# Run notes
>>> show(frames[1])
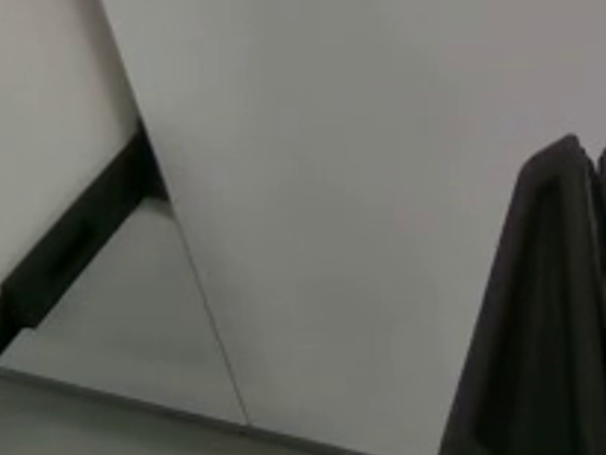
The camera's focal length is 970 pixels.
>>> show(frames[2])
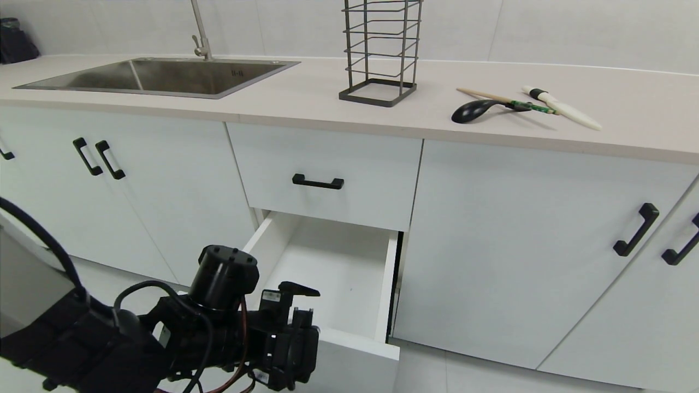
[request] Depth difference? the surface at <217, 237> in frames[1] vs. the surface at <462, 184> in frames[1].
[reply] Approximately 5.0 inches.
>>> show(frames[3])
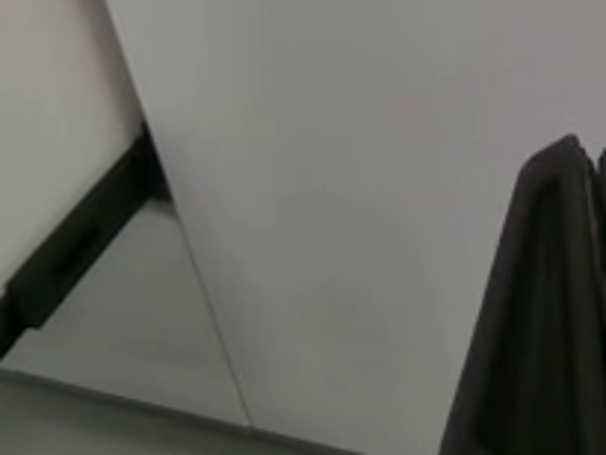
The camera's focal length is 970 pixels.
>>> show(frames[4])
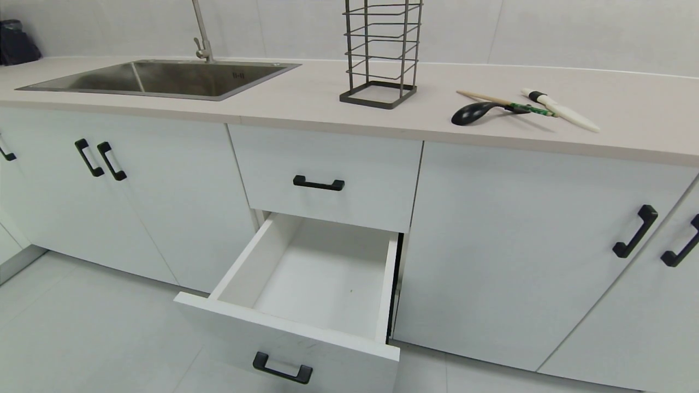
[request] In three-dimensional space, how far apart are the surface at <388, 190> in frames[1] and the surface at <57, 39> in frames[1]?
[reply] Approximately 7.3 inches.
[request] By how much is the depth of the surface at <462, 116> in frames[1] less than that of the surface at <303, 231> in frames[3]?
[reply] 4.6 inches.
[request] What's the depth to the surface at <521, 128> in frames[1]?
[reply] Approximately 17.3 inches.
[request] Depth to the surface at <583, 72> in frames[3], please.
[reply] Approximately 15.9 inches.
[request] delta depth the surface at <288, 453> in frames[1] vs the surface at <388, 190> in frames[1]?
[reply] Approximately 13.4 inches.
